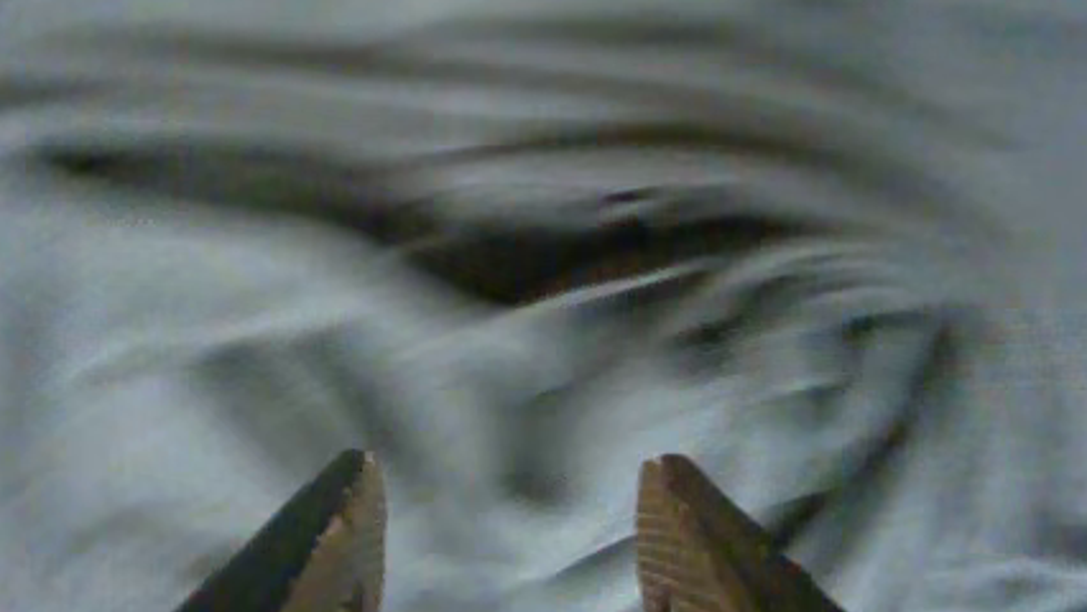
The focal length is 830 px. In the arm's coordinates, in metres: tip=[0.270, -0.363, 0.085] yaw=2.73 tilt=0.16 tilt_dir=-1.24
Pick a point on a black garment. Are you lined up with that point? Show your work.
Black garment: at (519, 110)
Spot straight below the gripper: (556, 221)
Error right in the image: about -0.009 m
Error up in the image: about 0.025 m
Image right, in the arm's axes = (cos(yaw), sin(yaw)) = (cos(2.73), sin(2.73)) = (-0.916, 0.400)
Image up, in the arm's axes = (-sin(yaw), cos(yaw)) = (-0.400, -0.916)
Move = error right * image right + error up * image up = -0.009 * (-0.916, 0.400) + 0.025 * (-0.400, -0.916) = (-0.002, -0.027) m
Target = tip + move = (0.270, -0.363) + (-0.002, -0.027) = (0.268, -0.390) m
Distance to move = sqrt((-0.002)^2 + (-0.027)^2) = 0.027 m
Lined up (within 0.02 m)? 0.027 >= 0.02, so no
